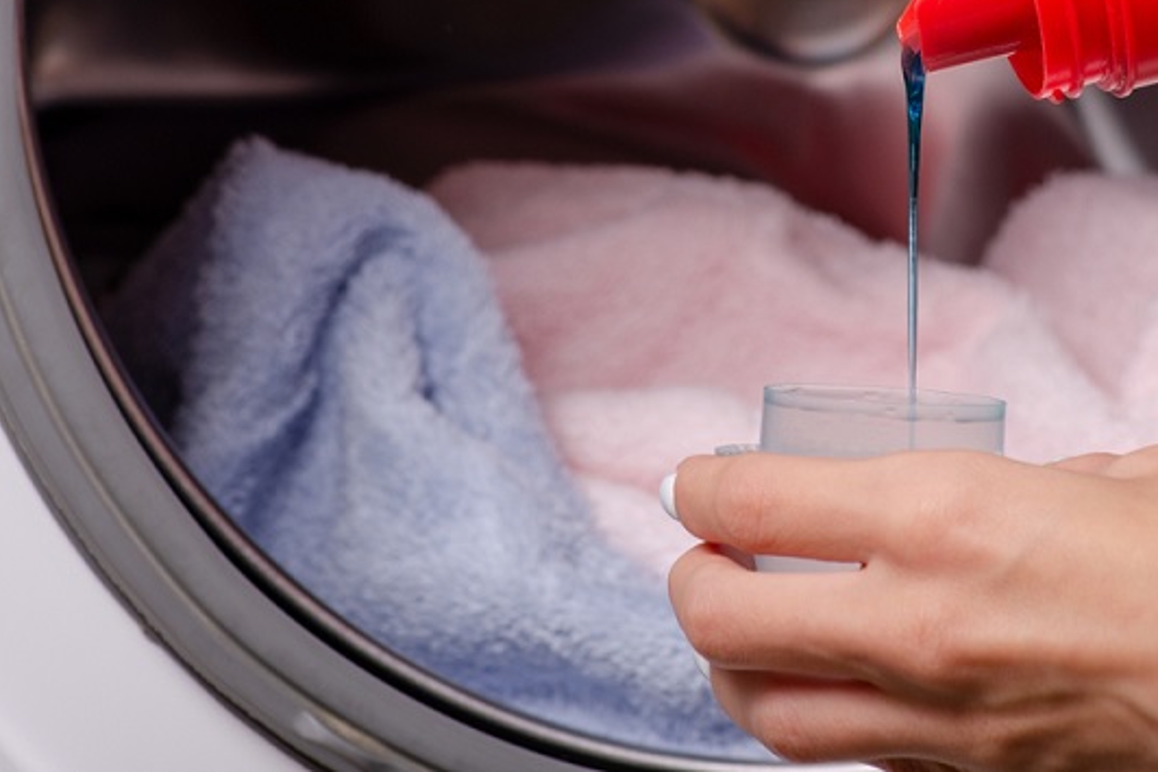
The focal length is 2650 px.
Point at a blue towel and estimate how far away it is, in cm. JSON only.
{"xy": [401, 446], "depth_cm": 58.6}
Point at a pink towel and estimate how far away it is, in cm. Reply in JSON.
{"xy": [1015, 329], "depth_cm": 65.8}
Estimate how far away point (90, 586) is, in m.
0.506
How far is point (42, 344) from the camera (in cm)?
50.7
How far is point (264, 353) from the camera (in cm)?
59.0
